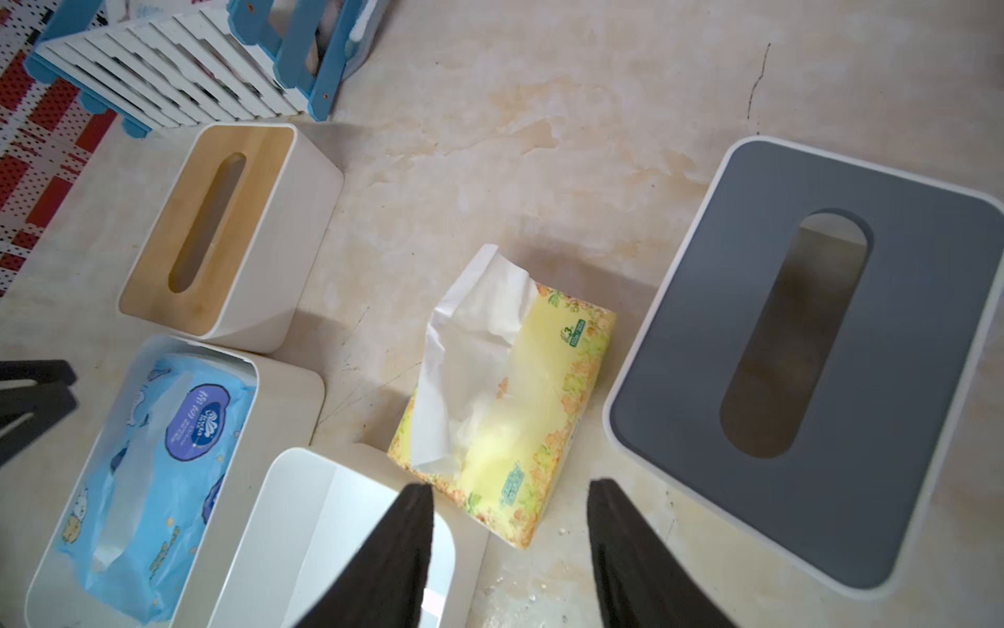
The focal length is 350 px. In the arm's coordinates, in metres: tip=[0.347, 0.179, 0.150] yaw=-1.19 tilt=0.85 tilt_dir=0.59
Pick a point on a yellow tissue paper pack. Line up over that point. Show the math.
Yellow tissue paper pack: pixel (505, 392)
Going straight down, the gripper lands at: (549, 483)
Offset right in the picture ≈ -0.020 m
Offset up in the picture ≈ 0.041 m
Picture right, in the arm's axes = (cos(yaw), sin(yaw)) = (cos(-1.19), sin(-1.19)) = (0.372, -0.928)
Picture up, in the arm's axes = (-sin(yaw), cos(yaw)) = (0.928, 0.372)
Move = offset right × picture right + offset up × picture up = -0.020 × (0.372, -0.928) + 0.041 × (0.928, 0.372) = (0.031, 0.034) m
Goal = tip + move = (0.347, 0.179) + (0.031, 0.034) = (0.378, 0.213) m
Length of the move = √(0.031² + 0.034²) = 0.046 m
Lined up already (within 0.02 m)? 0.046 ≥ 0.02, so no
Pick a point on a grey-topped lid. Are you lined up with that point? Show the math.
Grey-topped lid: pixel (706, 272)
Going straight down, the gripper lands at: (549, 483)
Offset right in the picture ≈ 0.085 m
Offset up in the picture ≈ 0.093 m
Picture right, in the arm's axes = (cos(yaw), sin(yaw)) = (cos(-1.19), sin(-1.19)) = (0.372, -0.928)
Picture up, in the arm's axes = (-sin(yaw), cos(yaw)) = (0.928, 0.372)
Move = offset right × picture right + offset up × picture up = 0.085 × (0.372, -0.928) + 0.093 × (0.928, 0.372) = (0.118, -0.044) m
Goal = tip + move = (0.347, 0.179) + (0.118, -0.044) = (0.465, 0.135) m
Length of the move = √(0.118² + (-0.044)²) = 0.126 m
Lined up (within 0.02 m)? 0.126 ≥ 0.02, so no
